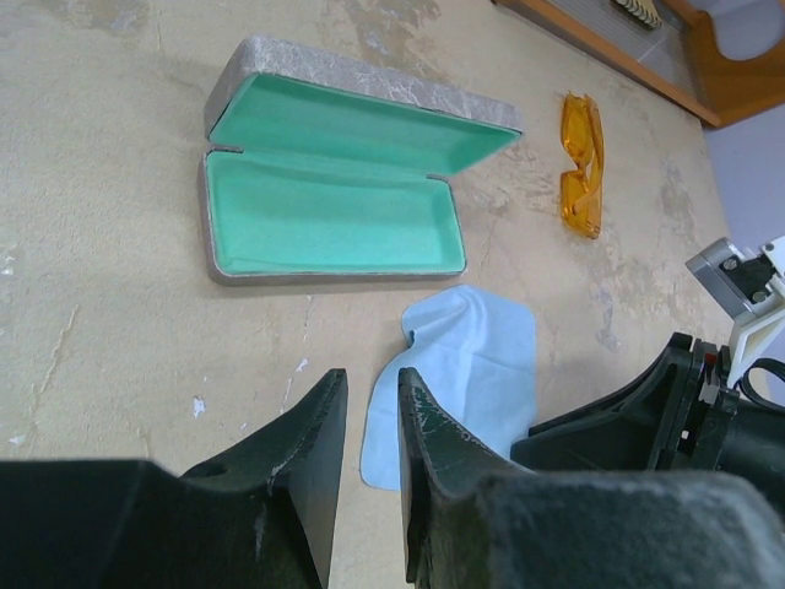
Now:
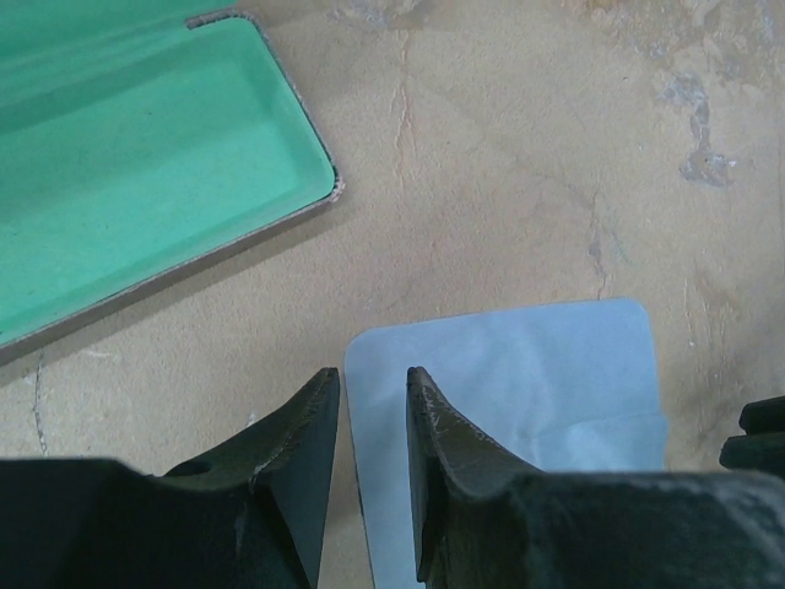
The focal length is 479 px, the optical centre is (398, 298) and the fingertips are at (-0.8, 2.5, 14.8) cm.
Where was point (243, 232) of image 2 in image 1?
[413, 271]
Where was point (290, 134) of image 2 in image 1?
[445, 238]
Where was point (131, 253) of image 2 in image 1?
[368, 259]
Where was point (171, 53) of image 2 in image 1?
[412, 183]
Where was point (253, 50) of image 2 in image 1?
[443, 197]
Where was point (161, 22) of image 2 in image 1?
[419, 171]
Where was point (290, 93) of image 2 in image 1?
[455, 221]
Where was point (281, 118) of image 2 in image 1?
[444, 230]
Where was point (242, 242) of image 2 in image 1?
[411, 276]
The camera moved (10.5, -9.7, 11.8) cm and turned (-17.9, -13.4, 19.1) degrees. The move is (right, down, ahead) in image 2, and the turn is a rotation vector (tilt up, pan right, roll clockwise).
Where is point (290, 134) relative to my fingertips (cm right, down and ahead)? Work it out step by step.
Match in image 1: (445, 238)
Lens distortion: small
Corrected for the turn = (445, 238) rotated by (17.9, 13.4, -19.1) degrees = (519, 34)
Parallax in x = 519 - 290 = 229 px
Pixels from centre = 519 - 398 = 121 px
Depth = (focal length × move right - pixels from centre × move ahead) / parallax = (479 × 10.5 - 121 × 11.8) / 229 = (5029.5 - 1427.8) / 229 = 3601.7 / 229 = 15.7 cm
Right of the camera = (x - centre x) × depth / focal length = (290 - 398) × 15.7 / 479 = -3.5 cm
Down from the camera = (y - centre y) × depth / focal length = (134 - 298) × 15.7 / 479 = -5.4 cm
Offset = (right, down, depth) - fingertips = (-3.5, -5.4, 15.7) - (-0.8, 2.5, 14.8) = (-2.7, -7.9, 0.9) cm
Between the fingers? no
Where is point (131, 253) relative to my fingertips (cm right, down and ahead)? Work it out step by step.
Match in image 1: (368, 259)
Lens distortion: small
Corrected for the turn = (368, 259) rotated by (17.9, 13.4, -19.1) degrees = (443, 94)
Parallax in x = 443 - 131 = 312 px
Pixels from centre = 443 - 398 = 45 px
Depth = (focal length × move right - pixels from centre × move ahead) / parallax = (479 × 10.5 - 45 × 11.8) / 312 = (5029.5 - 531) / 312 = 4498.5 / 312 = 14.4 cm
Right of the camera = (x - centre x) × depth / focal length = (131 - 398) × 14.4 / 479 = -8.0 cm
Down from the camera = (y - centre y) × depth / focal length = (253 - 298) × 14.4 / 479 = -1.4 cm
Offset = (right, down, depth) - fingertips = (-8.0, -1.4, 14.4) - (-0.8, 2.5, 14.8) = (-7.2, -3.9, -0.4) cm
Between the fingers? no
